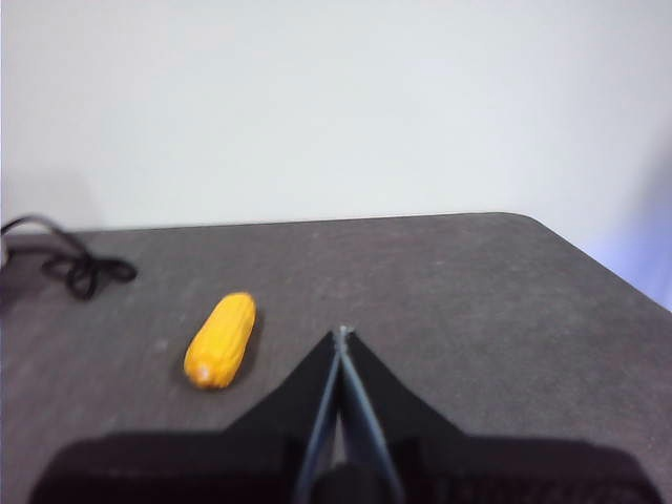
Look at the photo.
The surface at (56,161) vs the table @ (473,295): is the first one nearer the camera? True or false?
False

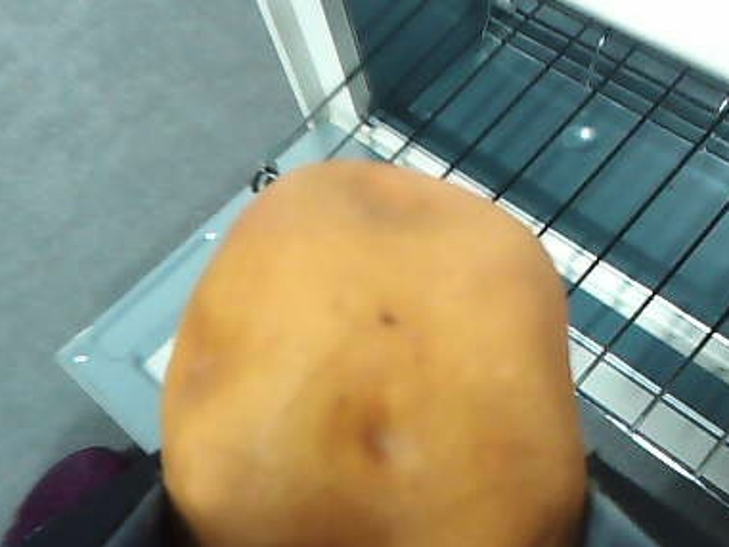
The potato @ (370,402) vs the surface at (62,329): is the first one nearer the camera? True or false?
True

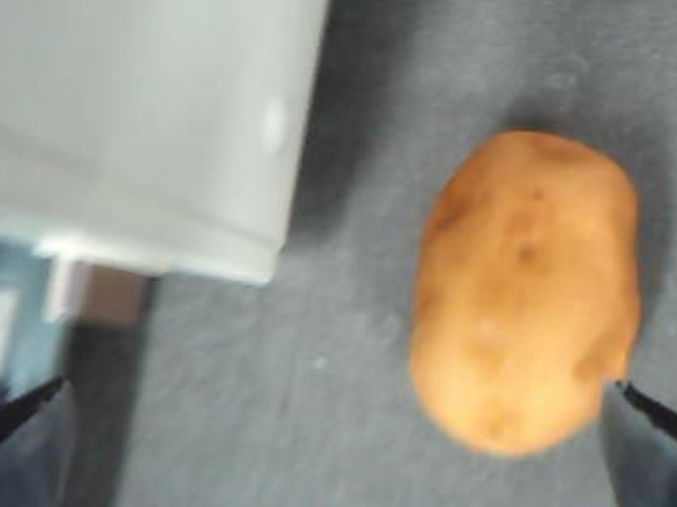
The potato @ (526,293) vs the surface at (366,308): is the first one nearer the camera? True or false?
True

